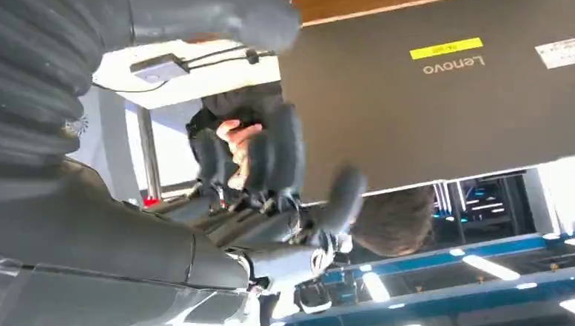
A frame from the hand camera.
Identify whichever of the spot at (540, 285) and the spot at (309, 131) lies farther from the camera.
The spot at (540, 285).

Identify whichever of the spot at (442, 310) and the spot at (391, 16) lies farther from the camera.
The spot at (442, 310).

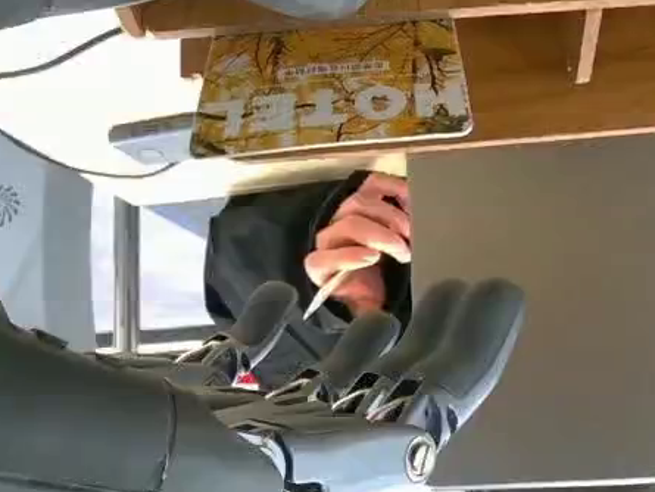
Identify whichever of the spot at (540, 189) and the spot at (543, 454) lies farther from the camera.
The spot at (540, 189).

Identify whichever of the spot at (259, 39) and the spot at (599, 226) lies farther from the camera.
The spot at (599, 226).

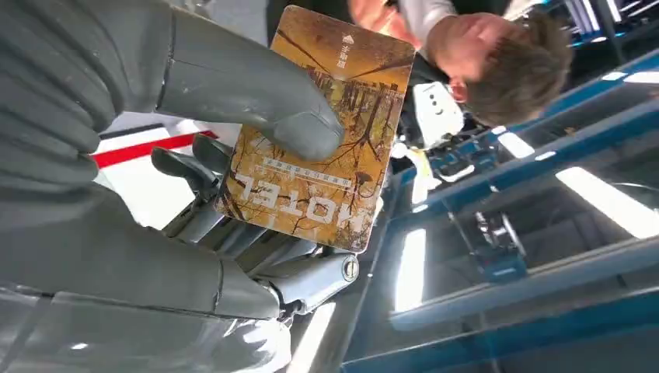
Identify whichever of the spot at (461, 310) and the spot at (414, 126) lies farther from the camera.
The spot at (461, 310).

Identify whichever of the spot at (494, 357) and the spot at (585, 144) lies farther from the camera.
The spot at (585, 144).

